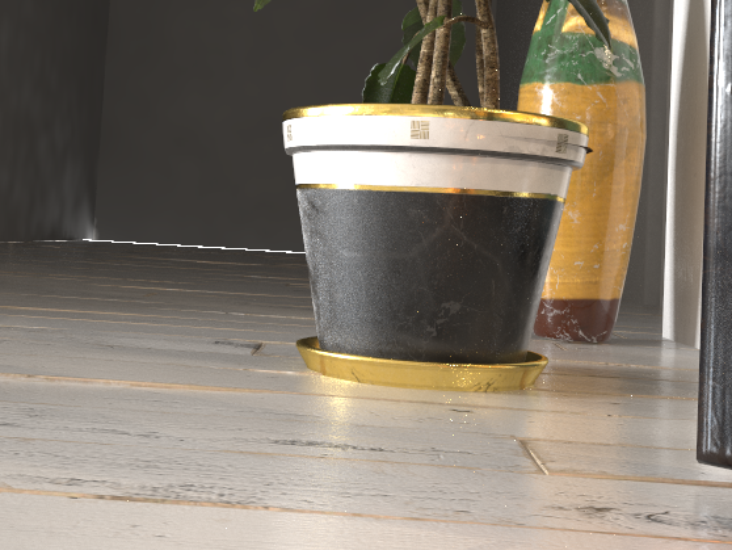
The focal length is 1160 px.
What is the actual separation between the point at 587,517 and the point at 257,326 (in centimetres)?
120

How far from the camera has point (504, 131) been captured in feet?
3.95

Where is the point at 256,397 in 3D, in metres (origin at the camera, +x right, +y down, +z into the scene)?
(-0.10, 0.12, 1.12)

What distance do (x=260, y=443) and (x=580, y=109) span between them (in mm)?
1138

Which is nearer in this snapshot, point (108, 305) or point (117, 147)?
point (108, 305)

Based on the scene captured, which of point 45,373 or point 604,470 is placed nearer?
point 604,470

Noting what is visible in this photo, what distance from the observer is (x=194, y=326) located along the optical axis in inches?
70.6

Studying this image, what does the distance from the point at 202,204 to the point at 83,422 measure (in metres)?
6.95

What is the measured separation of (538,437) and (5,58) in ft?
16.9

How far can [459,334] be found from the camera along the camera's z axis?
4.12 ft

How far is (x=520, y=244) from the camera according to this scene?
126 cm

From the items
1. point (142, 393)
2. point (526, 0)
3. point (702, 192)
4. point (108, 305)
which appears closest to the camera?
point (142, 393)

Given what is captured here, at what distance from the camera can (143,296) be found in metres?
2.45

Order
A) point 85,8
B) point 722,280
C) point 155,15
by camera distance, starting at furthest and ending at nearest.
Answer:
point 155,15 → point 85,8 → point 722,280

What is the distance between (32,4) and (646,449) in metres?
5.60

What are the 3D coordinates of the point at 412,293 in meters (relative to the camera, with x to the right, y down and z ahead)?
(0.05, 0.02, 1.24)

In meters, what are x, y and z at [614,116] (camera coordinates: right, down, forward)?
(0.40, -0.25, 1.86)

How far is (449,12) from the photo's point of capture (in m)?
1.33

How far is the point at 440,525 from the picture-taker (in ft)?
2.19

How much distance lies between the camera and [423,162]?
121 centimetres

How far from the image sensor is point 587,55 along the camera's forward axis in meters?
1.87

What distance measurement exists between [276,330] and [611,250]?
0.56 meters
